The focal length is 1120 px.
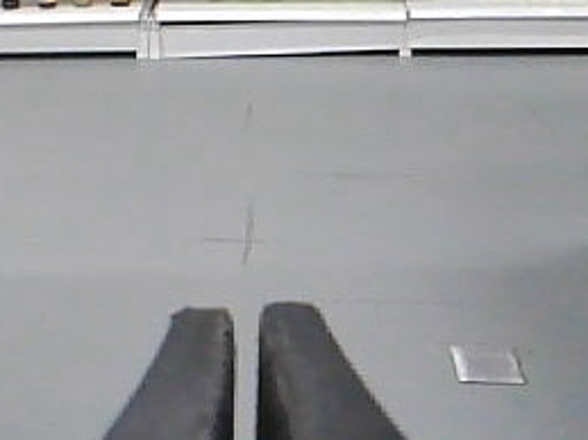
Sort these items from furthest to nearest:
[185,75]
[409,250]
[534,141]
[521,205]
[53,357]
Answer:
[185,75] > [534,141] > [521,205] > [409,250] > [53,357]

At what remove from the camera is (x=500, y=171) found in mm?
2884

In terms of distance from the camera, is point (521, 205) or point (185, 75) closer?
point (521, 205)

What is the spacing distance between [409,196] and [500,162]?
0.357 meters

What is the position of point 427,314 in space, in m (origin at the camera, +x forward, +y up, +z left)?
(2.181, -0.177, -0.252)

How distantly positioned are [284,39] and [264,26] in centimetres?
8.7

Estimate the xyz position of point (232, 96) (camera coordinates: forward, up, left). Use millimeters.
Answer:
(3476, 386, 193)

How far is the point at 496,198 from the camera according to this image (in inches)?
106.73

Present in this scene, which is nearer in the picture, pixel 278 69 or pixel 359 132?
pixel 359 132

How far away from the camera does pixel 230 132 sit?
3.164 meters

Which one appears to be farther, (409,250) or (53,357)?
(409,250)

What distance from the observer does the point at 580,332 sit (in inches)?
83.47

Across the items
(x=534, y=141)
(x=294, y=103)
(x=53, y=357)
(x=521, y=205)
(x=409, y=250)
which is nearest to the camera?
(x=53, y=357)

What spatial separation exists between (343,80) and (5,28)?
120.9 cm

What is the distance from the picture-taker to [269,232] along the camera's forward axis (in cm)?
253.1

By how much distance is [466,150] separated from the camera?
9.924ft

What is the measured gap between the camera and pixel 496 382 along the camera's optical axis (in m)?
1.965

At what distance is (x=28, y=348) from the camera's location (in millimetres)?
2051

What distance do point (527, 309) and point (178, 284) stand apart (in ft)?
2.258

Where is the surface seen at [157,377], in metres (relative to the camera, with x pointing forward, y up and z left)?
(0.099, -0.014, 0.012)

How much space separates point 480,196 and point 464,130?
0.495 metres

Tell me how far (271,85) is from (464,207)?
1.122 meters

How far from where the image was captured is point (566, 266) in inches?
93.62
